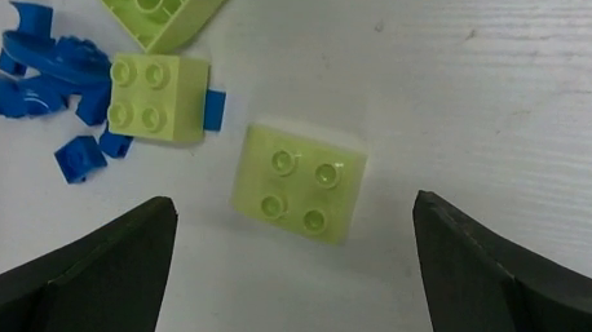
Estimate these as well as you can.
Moving 4.4 cm along the pointing direction, do the gripper's fingertips overshoot the green brick located at (x=299, y=184)?

Yes.

does the green brick located at (x=299, y=184) sit within 4 cm of the gripper's straight-ahead line?

Yes.

